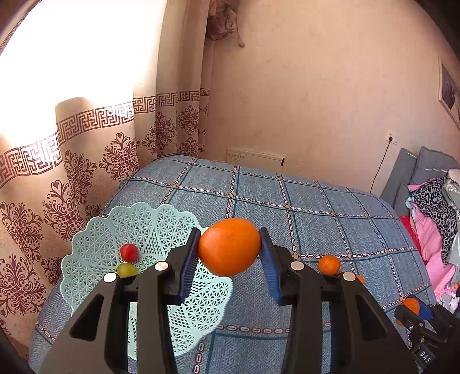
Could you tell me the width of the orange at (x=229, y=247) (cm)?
3.9cm wide.

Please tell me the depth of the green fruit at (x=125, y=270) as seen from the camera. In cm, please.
Somewhere near 18.4cm.

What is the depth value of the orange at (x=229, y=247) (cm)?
Depth: 9.9cm.

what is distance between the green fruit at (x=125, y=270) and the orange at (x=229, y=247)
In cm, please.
roughly 17.4cm

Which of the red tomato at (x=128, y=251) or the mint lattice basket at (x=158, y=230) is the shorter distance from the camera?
That would be the red tomato.

